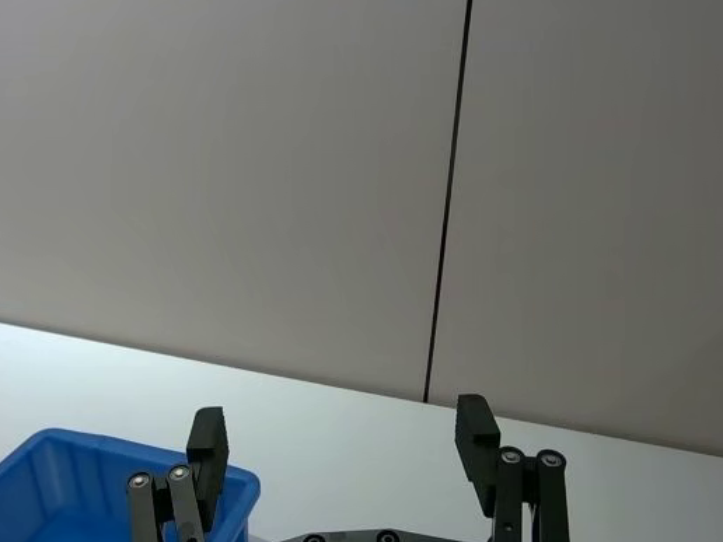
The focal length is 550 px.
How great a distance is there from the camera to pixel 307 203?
0.54 meters

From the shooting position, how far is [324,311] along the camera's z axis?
1.882 feet

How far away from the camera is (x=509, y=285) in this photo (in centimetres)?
51.6

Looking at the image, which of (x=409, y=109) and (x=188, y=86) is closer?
(x=409, y=109)

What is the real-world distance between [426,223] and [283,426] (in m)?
0.23

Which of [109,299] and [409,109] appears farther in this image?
[109,299]

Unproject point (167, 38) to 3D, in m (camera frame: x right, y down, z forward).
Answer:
(-0.183, -0.219, 0.508)

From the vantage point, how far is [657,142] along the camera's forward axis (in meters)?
0.44

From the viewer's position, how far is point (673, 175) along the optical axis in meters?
0.45

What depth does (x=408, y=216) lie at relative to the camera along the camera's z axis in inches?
20.29

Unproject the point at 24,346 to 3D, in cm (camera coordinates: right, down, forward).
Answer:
(-39.6, 8.9, 62.0)

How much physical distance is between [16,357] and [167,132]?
0.31m

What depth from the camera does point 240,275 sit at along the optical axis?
1.911 ft

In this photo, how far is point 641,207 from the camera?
46.3 centimetres

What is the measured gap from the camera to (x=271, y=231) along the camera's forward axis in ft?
1.82

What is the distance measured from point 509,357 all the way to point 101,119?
0.48 m

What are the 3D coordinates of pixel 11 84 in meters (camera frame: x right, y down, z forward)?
(-0.371, -0.198, 0.560)

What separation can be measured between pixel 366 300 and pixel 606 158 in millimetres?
248

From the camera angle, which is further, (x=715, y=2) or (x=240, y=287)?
(x=240, y=287)

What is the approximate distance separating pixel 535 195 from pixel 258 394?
13.07 inches

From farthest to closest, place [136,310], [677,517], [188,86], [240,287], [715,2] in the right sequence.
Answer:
1. [136,310]
2. [240,287]
3. [188,86]
4. [677,517]
5. [715,2]

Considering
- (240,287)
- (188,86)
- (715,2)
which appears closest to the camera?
(715,2)

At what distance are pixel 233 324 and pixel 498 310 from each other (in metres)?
0.28
